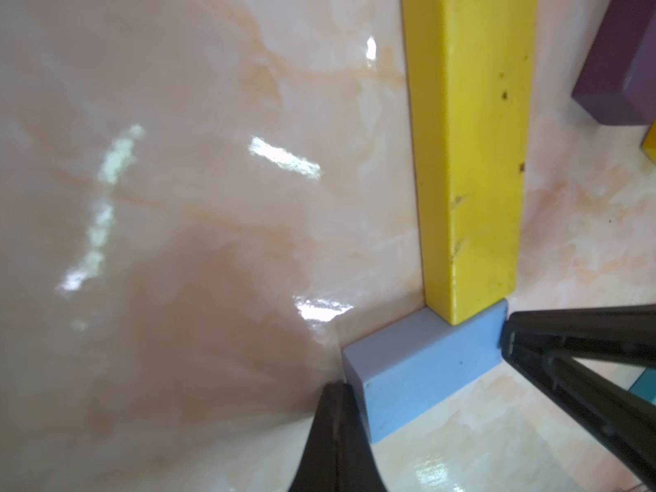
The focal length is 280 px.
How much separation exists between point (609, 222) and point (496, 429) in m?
0.122

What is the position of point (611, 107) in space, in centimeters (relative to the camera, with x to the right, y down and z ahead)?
(10.0, -4.6, 9.2)

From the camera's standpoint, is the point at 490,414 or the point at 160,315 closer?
the point at 160,315

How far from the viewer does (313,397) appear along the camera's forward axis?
93mm

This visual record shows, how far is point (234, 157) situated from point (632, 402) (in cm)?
11.5

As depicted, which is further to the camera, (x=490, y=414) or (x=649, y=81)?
(x=490, y=414)

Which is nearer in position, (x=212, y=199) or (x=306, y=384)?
(x=212, y=199)

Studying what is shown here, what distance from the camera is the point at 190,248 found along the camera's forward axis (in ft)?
0.209

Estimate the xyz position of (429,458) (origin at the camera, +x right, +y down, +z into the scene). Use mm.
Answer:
(51, 100, 138)

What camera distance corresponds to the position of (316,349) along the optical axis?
0.087 meters

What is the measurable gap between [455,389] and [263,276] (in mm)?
76

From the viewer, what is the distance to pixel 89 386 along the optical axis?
0.066m

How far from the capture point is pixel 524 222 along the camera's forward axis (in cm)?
10.6

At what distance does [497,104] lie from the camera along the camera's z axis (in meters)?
0.066

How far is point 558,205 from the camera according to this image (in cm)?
11.1

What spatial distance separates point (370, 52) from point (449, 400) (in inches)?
5.36

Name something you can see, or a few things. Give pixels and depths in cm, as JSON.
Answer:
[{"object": "short light-blue block", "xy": [426, 362], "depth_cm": 8.4}, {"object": "purple block", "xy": [631, 64], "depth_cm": 8.1}, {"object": "long yellow block", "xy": [473, 170], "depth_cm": 7.0}]

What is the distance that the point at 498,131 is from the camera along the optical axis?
6.9 cm
